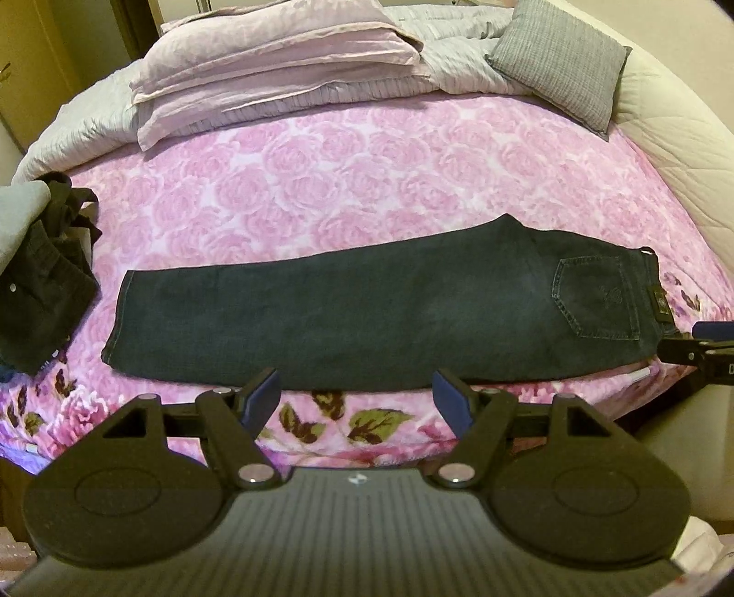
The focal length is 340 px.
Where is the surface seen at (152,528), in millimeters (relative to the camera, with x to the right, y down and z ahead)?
(-39, 40, 43)

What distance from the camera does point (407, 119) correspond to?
69.0 centimetres

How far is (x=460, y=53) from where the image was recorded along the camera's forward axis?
693 mm

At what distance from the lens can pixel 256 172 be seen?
0.629m

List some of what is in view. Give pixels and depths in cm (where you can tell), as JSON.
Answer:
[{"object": "pink floral bedspread", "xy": [349, 184], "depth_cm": 59.4}, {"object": "grey pillow", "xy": [564, 69]}]

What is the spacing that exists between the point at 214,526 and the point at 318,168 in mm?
656

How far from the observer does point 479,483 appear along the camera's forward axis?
0.205 feet

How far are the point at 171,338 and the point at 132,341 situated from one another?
0.242 feet

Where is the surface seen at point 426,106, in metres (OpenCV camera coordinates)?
(0.146, -0.487, 0.717)

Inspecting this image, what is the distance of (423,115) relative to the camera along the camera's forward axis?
2.276 feet

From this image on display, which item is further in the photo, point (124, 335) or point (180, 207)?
point (180, 207)

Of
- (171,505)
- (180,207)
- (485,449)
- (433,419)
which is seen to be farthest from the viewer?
(180,207)

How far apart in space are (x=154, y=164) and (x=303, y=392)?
705 mm

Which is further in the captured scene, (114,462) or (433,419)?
(433,419)

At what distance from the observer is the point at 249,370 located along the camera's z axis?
1.362 feet

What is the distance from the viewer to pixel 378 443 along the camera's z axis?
391mm

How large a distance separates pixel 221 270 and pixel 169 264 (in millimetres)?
141

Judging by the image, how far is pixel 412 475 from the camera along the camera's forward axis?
0.065m
